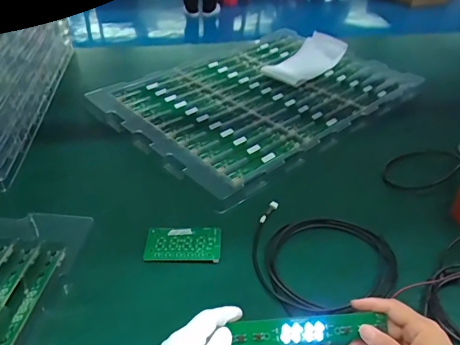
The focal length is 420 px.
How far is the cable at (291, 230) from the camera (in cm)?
58.8
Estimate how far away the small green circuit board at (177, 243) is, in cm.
60.8
